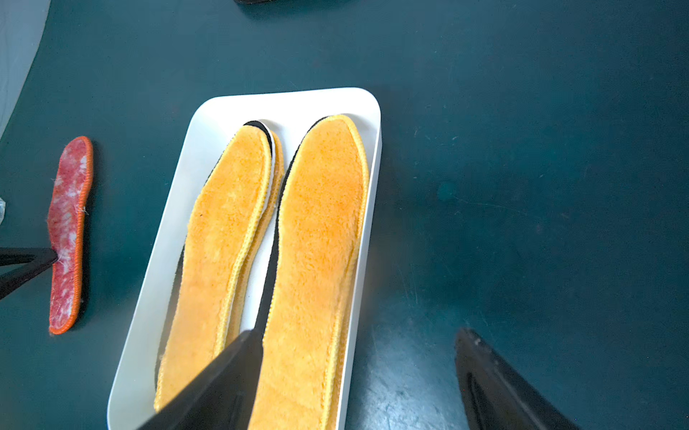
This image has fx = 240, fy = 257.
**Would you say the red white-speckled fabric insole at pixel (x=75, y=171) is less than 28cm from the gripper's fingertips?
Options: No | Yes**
No

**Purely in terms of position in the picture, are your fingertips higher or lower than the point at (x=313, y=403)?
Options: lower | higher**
higher

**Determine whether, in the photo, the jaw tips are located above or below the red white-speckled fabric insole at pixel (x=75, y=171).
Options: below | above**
below

